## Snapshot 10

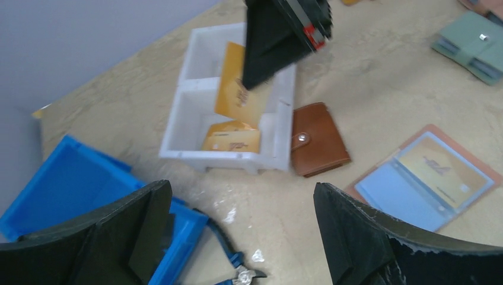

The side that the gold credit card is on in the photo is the right.
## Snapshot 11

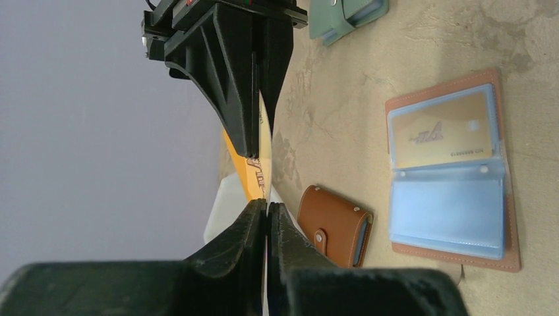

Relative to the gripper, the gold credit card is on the right.
